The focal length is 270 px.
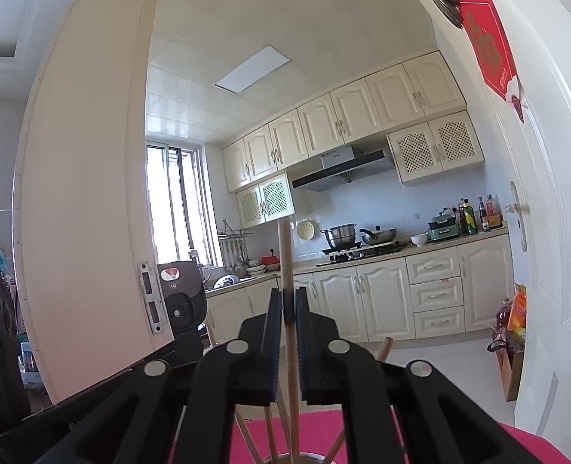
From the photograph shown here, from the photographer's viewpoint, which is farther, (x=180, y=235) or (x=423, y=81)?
(x=180, y=235)

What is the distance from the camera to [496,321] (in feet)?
4.364

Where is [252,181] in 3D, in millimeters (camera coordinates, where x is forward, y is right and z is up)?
(2784, -350, 535)

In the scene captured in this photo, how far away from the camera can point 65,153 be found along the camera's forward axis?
1.125 feet

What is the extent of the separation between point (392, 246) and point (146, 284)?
6.550 ft

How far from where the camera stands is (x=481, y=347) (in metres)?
1.322

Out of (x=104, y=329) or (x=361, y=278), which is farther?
(x=361, y=278)

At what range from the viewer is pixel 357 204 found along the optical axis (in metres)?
2.459

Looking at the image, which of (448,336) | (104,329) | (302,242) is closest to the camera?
(104,329)

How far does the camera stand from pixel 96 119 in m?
0.401

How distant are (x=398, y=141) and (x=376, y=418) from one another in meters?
2.251

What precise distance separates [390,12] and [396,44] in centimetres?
39.0

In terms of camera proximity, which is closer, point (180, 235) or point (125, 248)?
point (125, 248)

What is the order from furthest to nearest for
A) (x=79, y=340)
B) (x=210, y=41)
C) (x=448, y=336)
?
(x=448, y=336)
(x=210, y=41)
(x=79, y=340)

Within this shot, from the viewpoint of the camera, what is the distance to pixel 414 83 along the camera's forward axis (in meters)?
1.726

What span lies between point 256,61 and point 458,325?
95.21 inches

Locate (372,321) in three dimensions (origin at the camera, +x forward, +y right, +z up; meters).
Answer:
(1.958, 0.688, -0.714)

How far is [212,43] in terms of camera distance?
4.419 ft

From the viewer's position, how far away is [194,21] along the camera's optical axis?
3.640 ft

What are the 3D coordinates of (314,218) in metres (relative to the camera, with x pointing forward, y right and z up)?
(2.748, 0.296, 0.139)

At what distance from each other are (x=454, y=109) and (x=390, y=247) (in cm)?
126.8

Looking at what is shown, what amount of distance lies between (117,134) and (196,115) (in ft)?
6.667

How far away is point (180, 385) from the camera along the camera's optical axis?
66 mm
